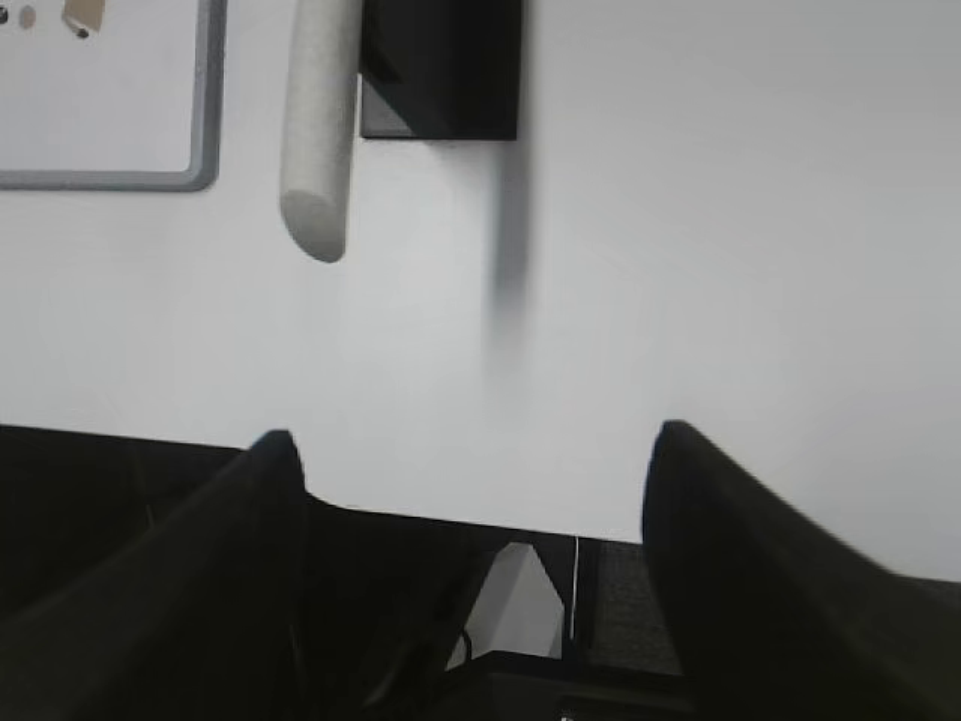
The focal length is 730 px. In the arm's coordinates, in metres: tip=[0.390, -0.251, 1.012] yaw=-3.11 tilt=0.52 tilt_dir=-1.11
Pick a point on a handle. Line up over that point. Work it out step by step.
Handle: pixel (325, 51)
Where the gripper would land: (581, 405)
Offset right in the picture ~ -0.063 m
Offset up in the picture ~ 0.114 m
Picture right, in the arm's axes = (cos(yaw), sin(yaw)) = (cos(-3.11), sin(-3.11)) = (-1.000, -0.032)
Picture up, in the arm's axes = (-sin(yaw), cos(yaw)) = (0.032, -1.000)
Move = offset right * picture right + offset up * picture up = -0.063 * (-1.000, -0.032) + 0.114 * (0.032, -1.000) = (0.067, -0.112) m
New position = tip + move = (0.390, -0.251) + (0.067, -0.112) = (0.457, -0.363) m
Length of the move = sqrt(0.067**2 + (-0.112)**2) = 0.131 m
Lined up to begin with (within 0.02 m)? 0.131 >= 0.02, so no
